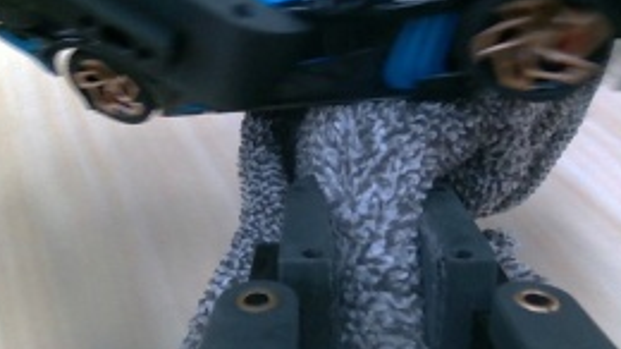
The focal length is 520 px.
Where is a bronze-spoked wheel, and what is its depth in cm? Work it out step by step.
Pixel: (540, 27)
Edge pixels: (462, 39), (612, 39)
Size in pixels = 612 - 462 = 150 px
True size: about 2.2 cm
Depth = focal length * true size / size in pixels = 520 * 2.2 / 150 = 7.6 cm
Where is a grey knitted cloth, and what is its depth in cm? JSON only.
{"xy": [486, 144], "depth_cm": 9.6}
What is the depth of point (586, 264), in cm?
16.5
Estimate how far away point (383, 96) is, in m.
0.096
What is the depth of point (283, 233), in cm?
8.0
